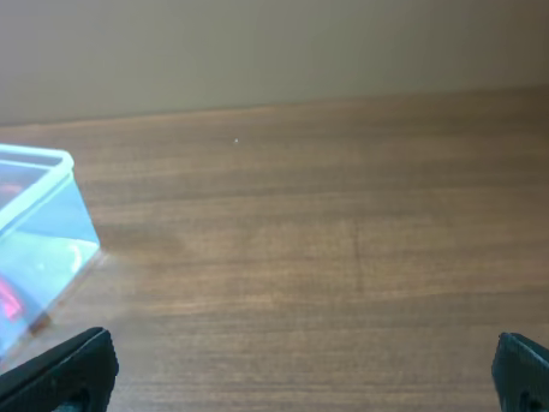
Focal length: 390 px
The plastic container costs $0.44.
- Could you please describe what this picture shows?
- A brown wood-grain surface meets a plain greyish backdrop, with a translucent light-blue container holding something pink at the left and dark gripper fingers at the lower corners.
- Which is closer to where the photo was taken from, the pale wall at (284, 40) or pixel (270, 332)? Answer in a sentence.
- Between pixel (270, 332) and the pale wall at (284, 40), the nearer to the camera turns out to be pixel (270, 332).
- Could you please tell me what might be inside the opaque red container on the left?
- It's actually translucent light blue, with something pink inside.
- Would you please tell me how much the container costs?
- The container costs $0.44.
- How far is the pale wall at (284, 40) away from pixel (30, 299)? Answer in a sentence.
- Measured in 3D, the distance from the pale wall at (284, 40) to pixel (30, 299) is 44.3 cm.
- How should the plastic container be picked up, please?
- Grip it gently and keep it upright.
